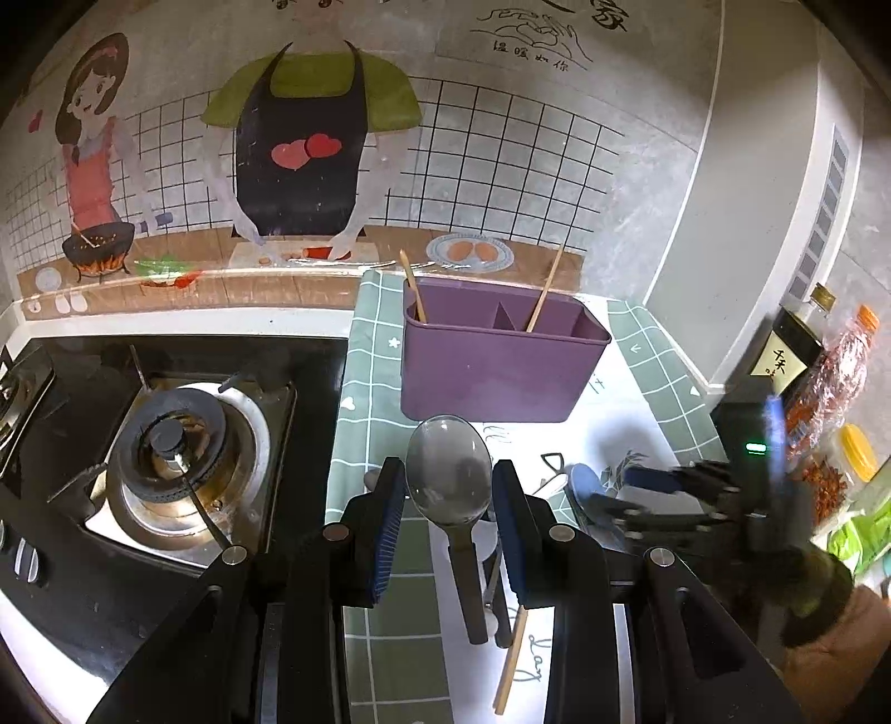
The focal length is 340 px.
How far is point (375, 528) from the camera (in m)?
0.082
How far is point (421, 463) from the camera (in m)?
0.129
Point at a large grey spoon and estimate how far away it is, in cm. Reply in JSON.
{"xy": [450, 479], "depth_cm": 12.3}
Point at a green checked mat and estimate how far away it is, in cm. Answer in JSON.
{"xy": [362, 357], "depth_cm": 36.8}
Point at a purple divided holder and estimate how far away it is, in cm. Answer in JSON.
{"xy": [502, 357], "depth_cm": 28.2}
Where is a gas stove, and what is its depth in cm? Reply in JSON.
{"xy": [179, 446], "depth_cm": 20.8}
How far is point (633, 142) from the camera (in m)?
0.326
